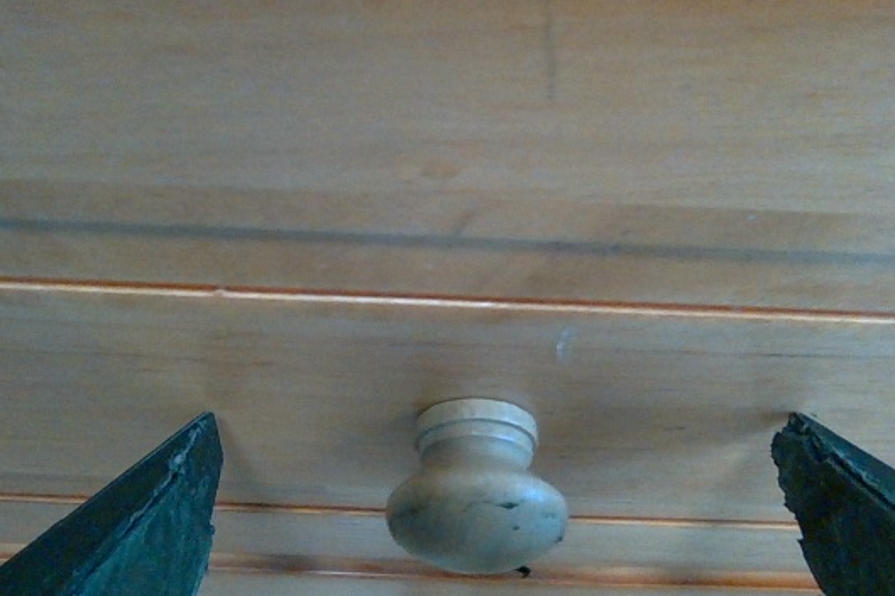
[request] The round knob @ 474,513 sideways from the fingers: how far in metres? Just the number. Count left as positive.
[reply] 0.003
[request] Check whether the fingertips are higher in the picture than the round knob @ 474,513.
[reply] yes
